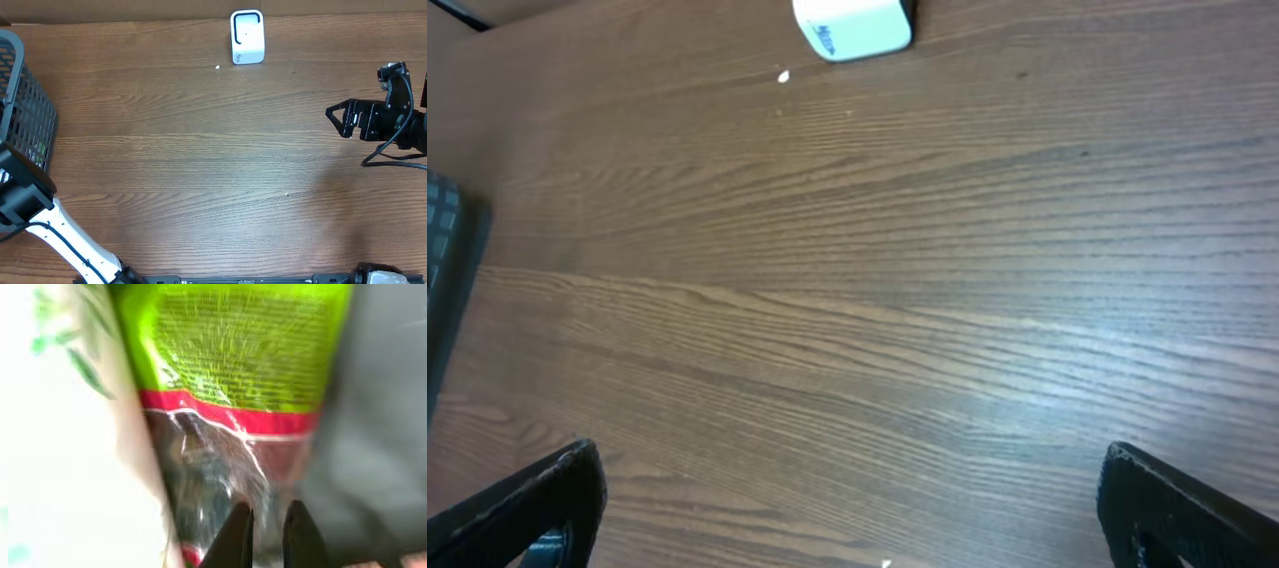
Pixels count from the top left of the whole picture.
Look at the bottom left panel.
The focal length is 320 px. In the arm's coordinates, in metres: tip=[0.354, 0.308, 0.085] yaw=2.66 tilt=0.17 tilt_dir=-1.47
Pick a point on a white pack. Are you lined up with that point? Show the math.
White pack: pixel (53, 424)
Where the gripper would land: (268, 469)
Offset right in the picture ≈ -0.071 m
Offset up in the picture ≈ 0.022 m
Picture right, in the arm's axes = (cos(yaw), sin(yaw)) = (cos(2.66), sin(2.66)) = (-0.886, 0.463)
Picture up, in the arm's axes = (-sin(yaw), cos(yaw)) = (-0.463, -0.886)
Move = offset right × picture right + offset up × picture up = -0.071 × (-0.886, 0.463) + 0.022 × (-0.463, -0.886) = (0.053, -0.052) m
Goal = tip + move = (0.354, 0.308) + (0.053, -0.052) = (0.407, 0.256) m
Length of the move = √(0.053² + (-0.052)²) = 0.074 m
Lined up (within 0.02 m)? 0.074 ≥ 0.02, so no
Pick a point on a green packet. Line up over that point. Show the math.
Green packet: pixel (232, 345)
Where the gripper would land: (268, 469)
Offset right in the picture ≈ -0.013 m
Offset up in the picture ≈ 0.046 m
Picture right, in the arm's axes = (cos(yaw), sin(yaw)) = (cos(2.66), sin(2.66)) = (-0.886, 0.463)
Picture up, in the arm's axes = (-sin(yaw), cos(yaw)) = (-0.463, -0.886)
Move = offset right × picture right + offset up × picture up = -0.013 × (-0.886, 0.463) + 0.046 × (-0.463, -0.886) = (-0.010, -0.047) m
Goal = tip + move = (0.354, 0.308) + (-0.010, -0.047) = (0.344, 0.261) m
Length of the move = √((-0.010)² + (-0.047)²) = 0.048 m
Lined up already (within 0.02 m)? 0.048 ≥ 0.02, so no
